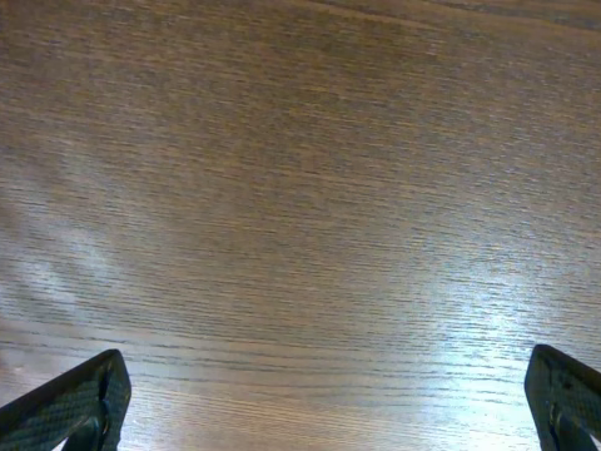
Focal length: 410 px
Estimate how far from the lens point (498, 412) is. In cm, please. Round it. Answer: 20 centimetres
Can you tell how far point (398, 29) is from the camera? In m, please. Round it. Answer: 0.13 metres
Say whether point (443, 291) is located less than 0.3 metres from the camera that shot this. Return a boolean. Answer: true
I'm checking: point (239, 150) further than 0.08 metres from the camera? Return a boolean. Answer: true
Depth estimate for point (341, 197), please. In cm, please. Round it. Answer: 15 centimetres
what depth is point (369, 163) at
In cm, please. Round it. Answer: 15 centimetres
